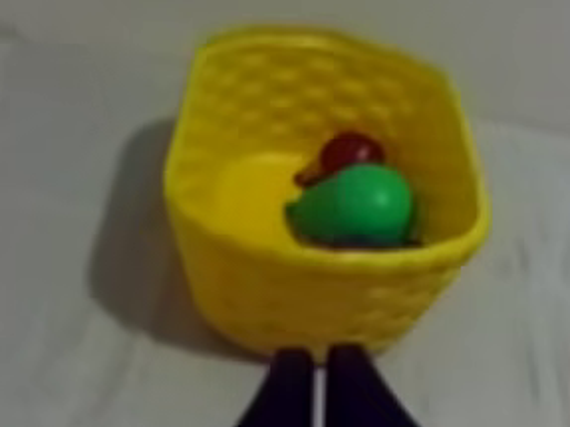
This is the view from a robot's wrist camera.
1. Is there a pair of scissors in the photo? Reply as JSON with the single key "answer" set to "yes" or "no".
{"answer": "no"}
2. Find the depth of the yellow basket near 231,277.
40.1 centimeters.
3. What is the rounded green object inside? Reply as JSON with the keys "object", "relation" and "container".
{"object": "rounded green object", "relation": "in", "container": "basket"}
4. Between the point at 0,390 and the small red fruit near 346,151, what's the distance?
29.6 centimeters.
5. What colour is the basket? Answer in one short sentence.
The basket is yellow.
